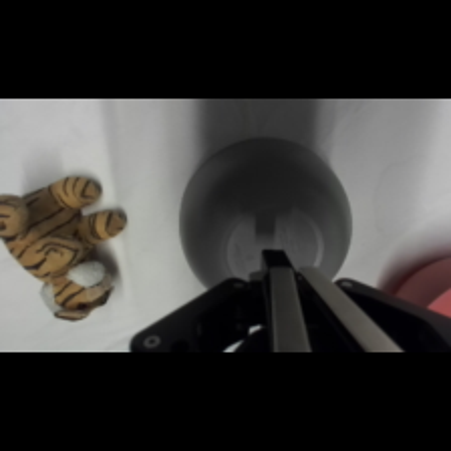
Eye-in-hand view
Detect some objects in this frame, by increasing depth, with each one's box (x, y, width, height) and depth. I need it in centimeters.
gray bowl: [181, 139, 171, 149]; 19.5 cm
tiger plush toy: [0, 177, 127, 143]; 21.4 cm
pink bowl: [395, 258, 56, 60]; 23.9 cm

